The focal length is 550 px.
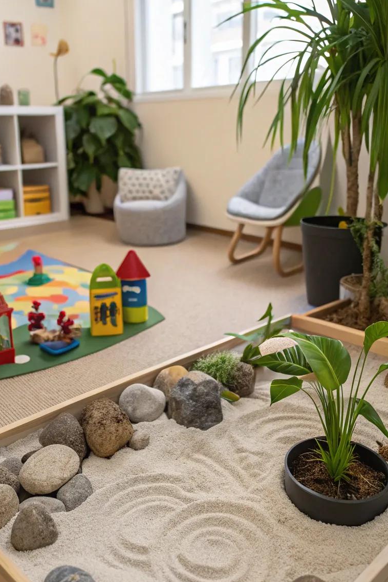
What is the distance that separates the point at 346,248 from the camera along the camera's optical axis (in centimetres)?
255

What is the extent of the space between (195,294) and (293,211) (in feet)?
2.61

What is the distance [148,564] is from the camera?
3.70 ft

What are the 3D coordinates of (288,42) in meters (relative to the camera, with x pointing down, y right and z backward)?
(-1.62, 0.62, -3.61)

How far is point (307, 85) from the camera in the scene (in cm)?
218

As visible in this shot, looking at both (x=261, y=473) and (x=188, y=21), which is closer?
(x=261, y=473)

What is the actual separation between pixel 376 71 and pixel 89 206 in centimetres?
354

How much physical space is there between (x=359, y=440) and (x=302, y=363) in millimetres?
303

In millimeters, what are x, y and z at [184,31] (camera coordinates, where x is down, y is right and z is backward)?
(-1992, -78, -4223)

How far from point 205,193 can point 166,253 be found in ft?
2.53

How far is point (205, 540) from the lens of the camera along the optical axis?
120 centimetres

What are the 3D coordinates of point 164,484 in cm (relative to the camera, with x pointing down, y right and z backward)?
(47, -7, -136)

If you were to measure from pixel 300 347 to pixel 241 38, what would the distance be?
3.23 meters

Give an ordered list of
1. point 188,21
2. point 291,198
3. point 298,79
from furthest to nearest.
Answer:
point 188,21 > point 291,198 > point 298,79

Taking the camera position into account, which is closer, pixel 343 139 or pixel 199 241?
pixel 343 139

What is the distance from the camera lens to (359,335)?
213 cm

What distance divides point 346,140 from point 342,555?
182 centimetres

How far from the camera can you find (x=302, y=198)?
3.20 m

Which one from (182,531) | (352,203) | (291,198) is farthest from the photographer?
(291,198)

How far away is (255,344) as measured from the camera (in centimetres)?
196

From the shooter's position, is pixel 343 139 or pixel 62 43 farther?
pixel 62 43

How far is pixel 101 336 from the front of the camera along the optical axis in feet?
7.71

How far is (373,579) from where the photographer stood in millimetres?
959
